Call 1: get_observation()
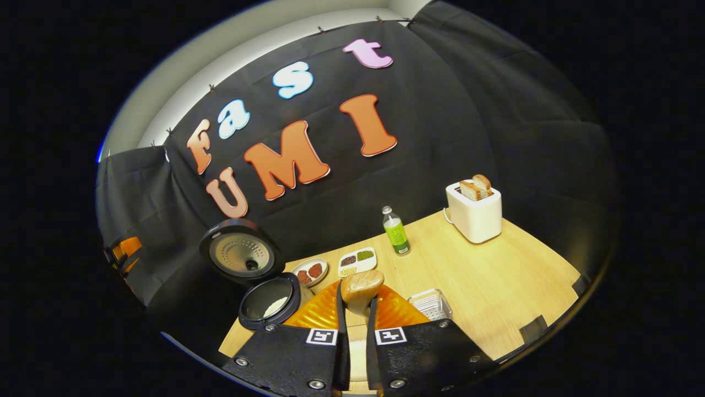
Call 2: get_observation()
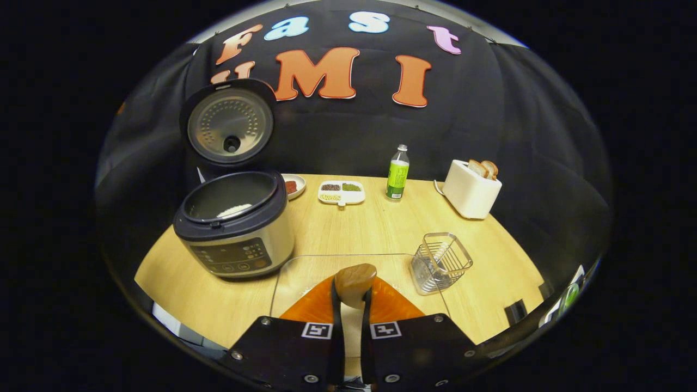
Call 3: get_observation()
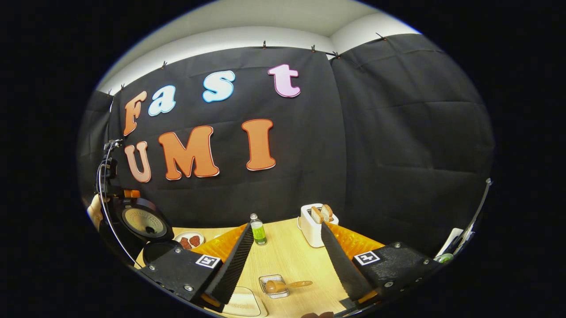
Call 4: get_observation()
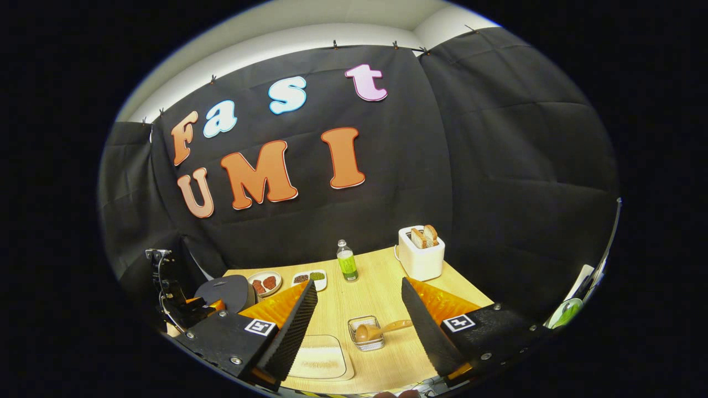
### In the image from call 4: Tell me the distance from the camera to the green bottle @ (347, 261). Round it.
64cm or so.

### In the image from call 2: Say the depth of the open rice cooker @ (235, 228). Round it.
The camera is 20cm from the open rice cooker @ (235, 228).

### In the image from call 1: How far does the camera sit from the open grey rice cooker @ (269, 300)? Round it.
Somewhere near 47cm.

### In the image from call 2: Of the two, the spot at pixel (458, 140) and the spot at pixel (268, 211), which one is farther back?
The spot at pixel (458, 140) is further.

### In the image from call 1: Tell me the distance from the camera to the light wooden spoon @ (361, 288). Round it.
Its depth is about 10cm.

